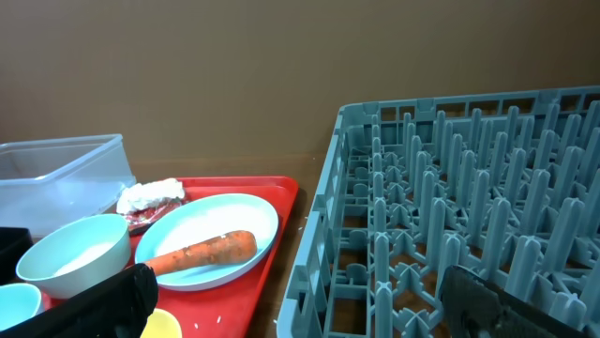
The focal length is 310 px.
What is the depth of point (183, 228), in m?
0.439
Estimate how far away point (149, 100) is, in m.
0.656
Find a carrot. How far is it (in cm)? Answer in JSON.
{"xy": [202, 253], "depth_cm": 33.6}
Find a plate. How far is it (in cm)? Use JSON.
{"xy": [211, 225], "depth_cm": 43.9}
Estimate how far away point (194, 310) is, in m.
0.311
